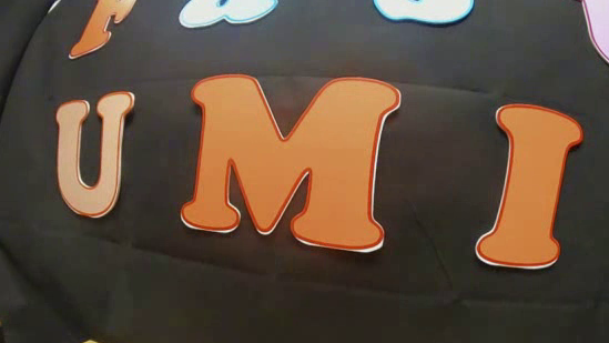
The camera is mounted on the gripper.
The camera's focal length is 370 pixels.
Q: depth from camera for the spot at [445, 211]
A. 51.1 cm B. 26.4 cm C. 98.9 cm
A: A
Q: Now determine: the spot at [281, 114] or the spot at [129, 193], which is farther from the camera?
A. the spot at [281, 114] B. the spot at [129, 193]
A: B
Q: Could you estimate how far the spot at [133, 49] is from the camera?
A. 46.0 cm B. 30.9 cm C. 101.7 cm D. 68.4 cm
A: D
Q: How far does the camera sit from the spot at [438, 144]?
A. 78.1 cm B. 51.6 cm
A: B
